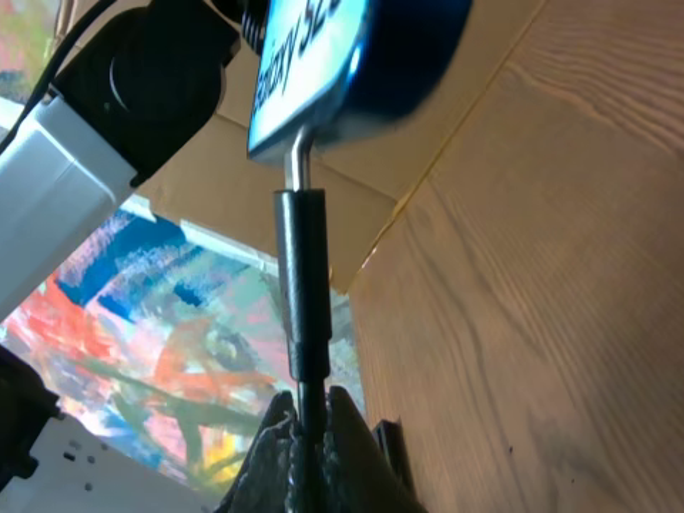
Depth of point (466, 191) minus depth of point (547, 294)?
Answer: Approximately 0.205 m.
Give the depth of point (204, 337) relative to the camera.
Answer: Approximately 0.955 m.
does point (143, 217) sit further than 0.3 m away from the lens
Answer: Yes.
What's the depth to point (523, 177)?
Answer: Approximately 0.540 m.
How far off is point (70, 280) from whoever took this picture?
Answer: Approximately 0.858 m.
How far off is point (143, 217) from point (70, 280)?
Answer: Approximately 0.216 m.
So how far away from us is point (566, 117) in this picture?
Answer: Approximately 0.517 m.
